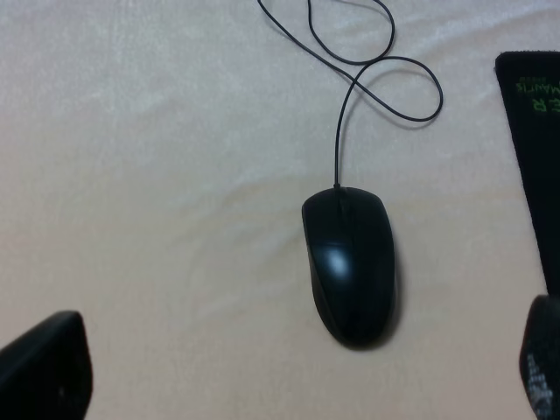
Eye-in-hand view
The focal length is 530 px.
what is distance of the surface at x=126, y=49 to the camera 46.5 cm
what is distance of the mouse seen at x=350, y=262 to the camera 33.5 cm
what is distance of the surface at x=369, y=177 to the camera 40.4 cm
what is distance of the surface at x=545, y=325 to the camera 11.9 cm
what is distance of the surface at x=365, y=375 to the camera 33.0 cm
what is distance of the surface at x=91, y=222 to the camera 37.9 cm
